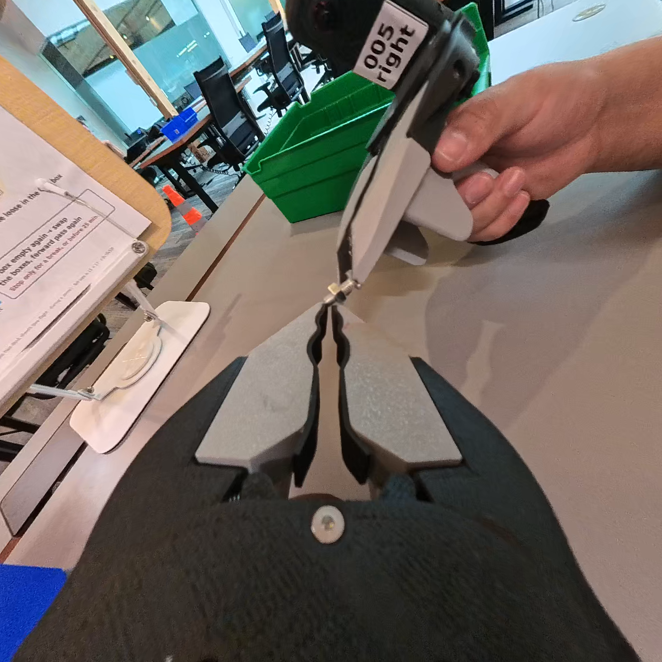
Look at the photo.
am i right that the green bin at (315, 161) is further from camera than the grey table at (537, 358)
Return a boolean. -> true
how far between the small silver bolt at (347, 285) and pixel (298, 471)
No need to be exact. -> 15 centimeters
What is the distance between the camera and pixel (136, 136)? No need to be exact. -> 413 centimeters
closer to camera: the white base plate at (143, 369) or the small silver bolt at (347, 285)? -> the small silver bolt
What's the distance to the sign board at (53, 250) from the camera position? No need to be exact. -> 27 centimeters
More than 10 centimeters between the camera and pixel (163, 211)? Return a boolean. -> true
